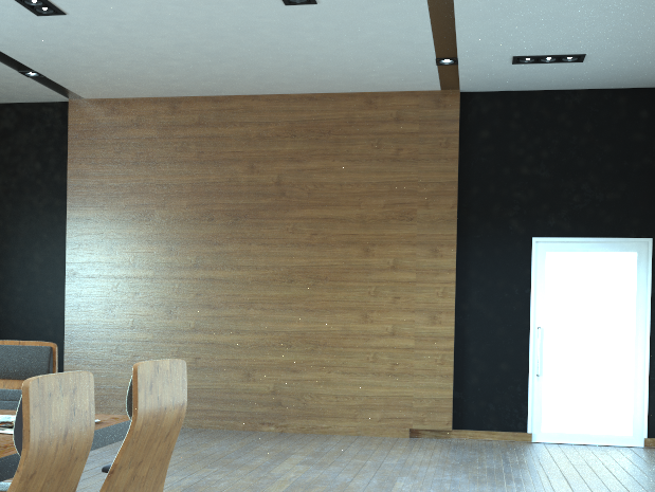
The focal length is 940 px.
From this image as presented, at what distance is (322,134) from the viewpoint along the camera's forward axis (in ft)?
34.0

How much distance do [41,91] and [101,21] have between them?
282 cm

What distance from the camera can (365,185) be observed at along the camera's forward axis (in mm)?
10238

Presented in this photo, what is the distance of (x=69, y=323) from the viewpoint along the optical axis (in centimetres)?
1065

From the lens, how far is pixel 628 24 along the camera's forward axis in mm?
7918

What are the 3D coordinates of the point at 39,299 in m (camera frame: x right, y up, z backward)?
(-3.36, -0.63, -10.83)

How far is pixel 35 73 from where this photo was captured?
31.9ft

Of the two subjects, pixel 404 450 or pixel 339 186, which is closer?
pixel 404 450

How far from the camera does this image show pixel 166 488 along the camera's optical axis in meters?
6.72

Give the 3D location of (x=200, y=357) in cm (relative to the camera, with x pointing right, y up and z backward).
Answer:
(-142, -124, -1038)

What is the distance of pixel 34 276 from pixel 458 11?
5.94 meters

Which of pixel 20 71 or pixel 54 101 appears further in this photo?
pixel 54 101

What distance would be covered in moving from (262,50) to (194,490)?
13.6 feet

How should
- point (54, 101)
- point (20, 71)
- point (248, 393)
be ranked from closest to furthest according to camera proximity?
point (20, 71), point (248, 393), point (54, 101)

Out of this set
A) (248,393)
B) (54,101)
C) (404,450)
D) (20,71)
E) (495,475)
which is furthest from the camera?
(54,101)

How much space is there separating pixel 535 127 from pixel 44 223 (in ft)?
18.5

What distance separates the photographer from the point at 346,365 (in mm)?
10118

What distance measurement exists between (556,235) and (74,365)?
5.54 meters

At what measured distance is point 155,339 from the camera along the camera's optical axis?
10.5 m

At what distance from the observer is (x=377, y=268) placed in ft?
33.3

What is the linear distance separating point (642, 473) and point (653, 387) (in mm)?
1908

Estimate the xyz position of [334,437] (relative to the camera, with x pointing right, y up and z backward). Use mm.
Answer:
(80, -2034, -9839)

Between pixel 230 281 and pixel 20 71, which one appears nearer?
pixel 20 71
